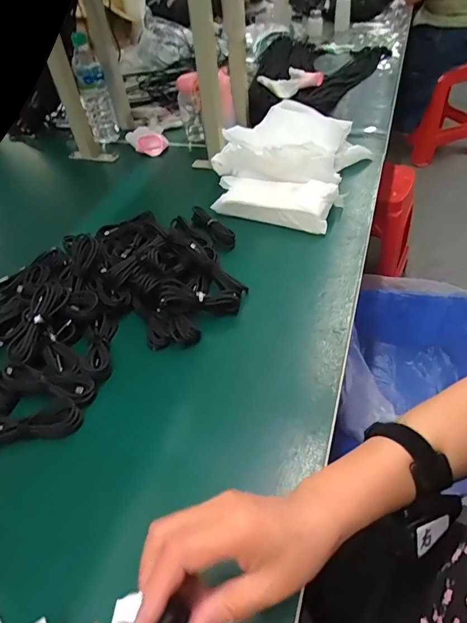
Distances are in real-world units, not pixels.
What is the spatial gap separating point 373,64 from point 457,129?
128.8cm

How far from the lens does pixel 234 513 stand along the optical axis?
252 mm

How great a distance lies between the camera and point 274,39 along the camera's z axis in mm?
1270

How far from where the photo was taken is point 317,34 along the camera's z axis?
1.44 meters

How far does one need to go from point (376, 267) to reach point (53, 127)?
44.17 inches

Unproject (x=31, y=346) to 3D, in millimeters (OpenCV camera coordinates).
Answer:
(-244, 42, 486)

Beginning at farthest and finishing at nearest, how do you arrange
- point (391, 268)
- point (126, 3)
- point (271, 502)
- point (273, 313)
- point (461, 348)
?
point (126, 3) → point (391, 268) → point (461, 348) → point (273, 313) → point (271, 502)

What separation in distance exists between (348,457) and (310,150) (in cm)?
52.4

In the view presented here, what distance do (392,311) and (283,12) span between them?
1.26 m

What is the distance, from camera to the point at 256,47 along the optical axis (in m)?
1.30

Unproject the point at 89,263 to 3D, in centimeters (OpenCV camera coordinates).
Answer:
(-20.0, -6.7, 55.7)

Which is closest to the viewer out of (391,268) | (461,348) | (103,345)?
(103,345)

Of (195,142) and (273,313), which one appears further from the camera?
(195,142)

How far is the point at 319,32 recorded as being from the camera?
1423 mm

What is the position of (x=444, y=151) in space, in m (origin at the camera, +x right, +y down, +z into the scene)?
(1.129, -0.851, 2.147)

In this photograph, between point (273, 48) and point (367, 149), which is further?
point (273, 48)

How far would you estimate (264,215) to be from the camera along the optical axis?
2.225 feet

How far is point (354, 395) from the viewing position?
3.234 feet

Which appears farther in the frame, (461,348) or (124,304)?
(461,348)

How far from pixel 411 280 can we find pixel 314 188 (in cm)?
71.5

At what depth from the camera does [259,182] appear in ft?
2.31

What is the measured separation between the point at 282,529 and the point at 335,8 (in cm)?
169.7

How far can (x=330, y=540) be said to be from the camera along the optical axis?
26.6 centimetres
